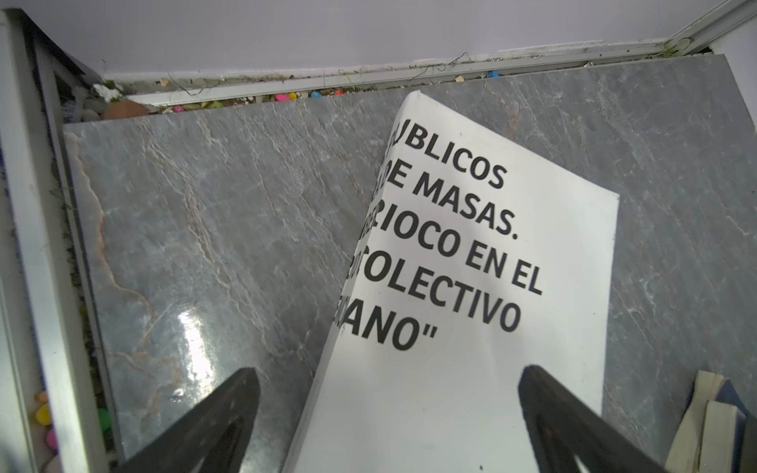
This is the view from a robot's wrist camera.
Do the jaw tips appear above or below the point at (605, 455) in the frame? above
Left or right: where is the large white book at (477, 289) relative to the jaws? right
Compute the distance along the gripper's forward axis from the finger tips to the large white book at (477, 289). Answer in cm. 5.7 centimeters
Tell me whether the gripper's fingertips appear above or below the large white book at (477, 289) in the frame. below
